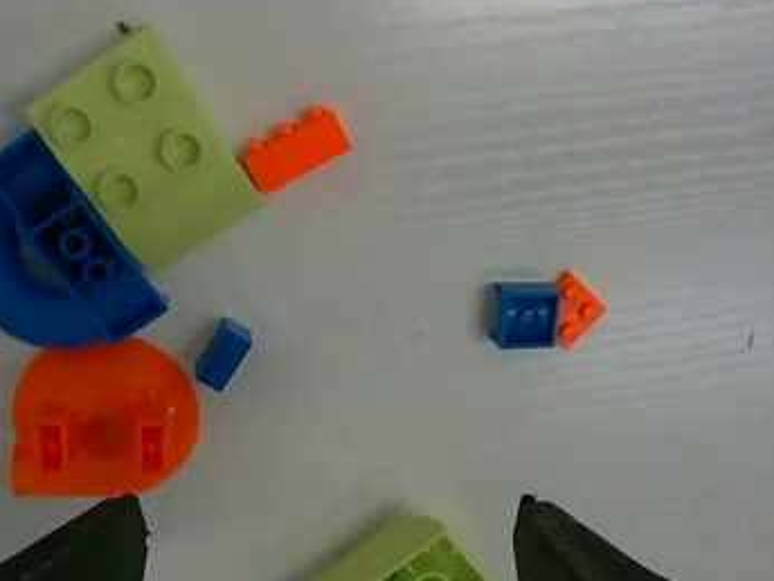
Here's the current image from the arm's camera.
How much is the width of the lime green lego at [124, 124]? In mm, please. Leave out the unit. 31
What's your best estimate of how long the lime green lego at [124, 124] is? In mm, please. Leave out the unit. 43
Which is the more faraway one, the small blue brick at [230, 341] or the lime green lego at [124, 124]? small blue brick
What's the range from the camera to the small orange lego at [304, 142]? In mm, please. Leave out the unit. 205
